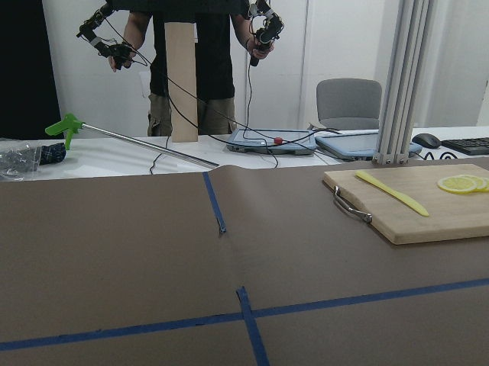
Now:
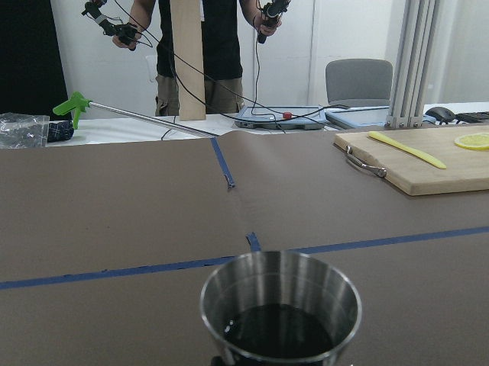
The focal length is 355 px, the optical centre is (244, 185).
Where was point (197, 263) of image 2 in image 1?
[189, 322]
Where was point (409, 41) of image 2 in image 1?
[396, 83]
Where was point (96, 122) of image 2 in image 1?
[88, 142]
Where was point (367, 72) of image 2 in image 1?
[356, 92]
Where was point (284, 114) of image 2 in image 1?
[275, 139]
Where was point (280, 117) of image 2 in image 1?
[271, 142]
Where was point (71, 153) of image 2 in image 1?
[63, 189]
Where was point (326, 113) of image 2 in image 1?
[316, 139]
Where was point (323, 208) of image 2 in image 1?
[311, 258]
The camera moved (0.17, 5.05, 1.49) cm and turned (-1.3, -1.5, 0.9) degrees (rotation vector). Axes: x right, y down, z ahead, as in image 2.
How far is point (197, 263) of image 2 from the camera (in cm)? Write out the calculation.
Match in image 1: (189, 322)
Lens distortion: small
Corrected for the turn = (189, 322) rotated by (1.3, 1.5, -0.9) degrees = (201, 313)
Disparity in y = 313 - 263 = 50 px
Pixels from centre = 313 - 185 = 128 px
Depth = (focal length * move down - pixels from centre * move ahead) / disparity = (355 * 5.05 - 128 * 1.49) / 50 = (1792.75 - 190.72) / 50 = 1602.03 / 50 = 32.0 cm
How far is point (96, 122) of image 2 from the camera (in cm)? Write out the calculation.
Match in image 1: (88, 142)
Lens distortion: small
Corrected for the turn = (88, 142) rotated by (1.3, 1.5, -0.9) degrees = (98, 137)
Disparity in y = 137 - 122 = 15 px
Pixels from centre = 137 - 185 = -48 px
Depth = (focal length * move down - pixels from centre * move ahead) / disparity = (355 * 5.05 - (-48) * 1.49) / 15 = (1792.75 - (-71.52)) / 15 = 1864.27 / 15 = 124.3 cm
